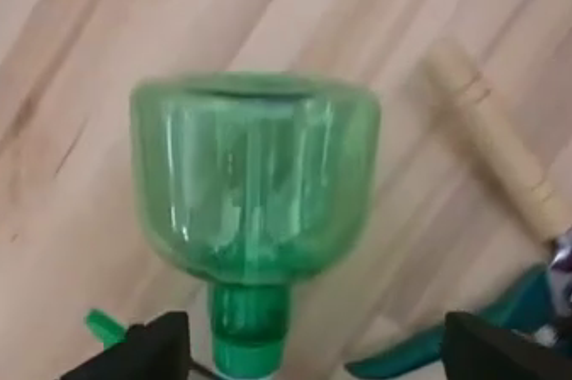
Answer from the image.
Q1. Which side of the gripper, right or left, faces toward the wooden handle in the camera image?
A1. right

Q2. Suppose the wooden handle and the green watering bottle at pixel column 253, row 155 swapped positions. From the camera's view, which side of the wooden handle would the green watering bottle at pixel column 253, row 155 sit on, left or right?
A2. right

